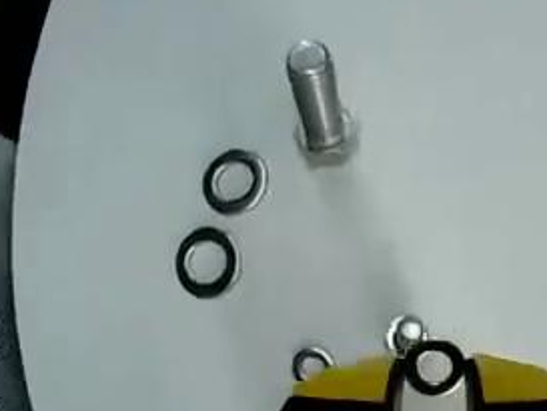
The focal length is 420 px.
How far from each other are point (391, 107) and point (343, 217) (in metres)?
0.07

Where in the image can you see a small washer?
(435, 369)

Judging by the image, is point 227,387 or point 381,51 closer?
point 227,387

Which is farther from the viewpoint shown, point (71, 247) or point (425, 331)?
point (71, 247)

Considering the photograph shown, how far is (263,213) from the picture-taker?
216 millimetres

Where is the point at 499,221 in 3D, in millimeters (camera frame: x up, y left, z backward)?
(-9, -108, -183)

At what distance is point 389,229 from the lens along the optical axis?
19.6 centimetres

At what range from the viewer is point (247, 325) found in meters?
0.20

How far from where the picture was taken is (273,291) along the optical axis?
7.92 inches

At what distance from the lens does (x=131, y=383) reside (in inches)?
8.01

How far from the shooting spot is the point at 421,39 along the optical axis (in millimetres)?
231

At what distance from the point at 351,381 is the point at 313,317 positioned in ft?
0.32

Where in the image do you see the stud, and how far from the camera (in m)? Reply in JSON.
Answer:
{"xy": [317, 97], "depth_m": 0.172}

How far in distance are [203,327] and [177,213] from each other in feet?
0.20

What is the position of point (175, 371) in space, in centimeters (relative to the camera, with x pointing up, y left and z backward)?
(-8.2, 5.5, -20.0)

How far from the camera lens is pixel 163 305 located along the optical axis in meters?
0.21

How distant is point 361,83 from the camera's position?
22.9 cm

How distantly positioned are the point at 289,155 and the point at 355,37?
0.291 ft

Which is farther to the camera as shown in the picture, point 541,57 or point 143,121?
point 143,121
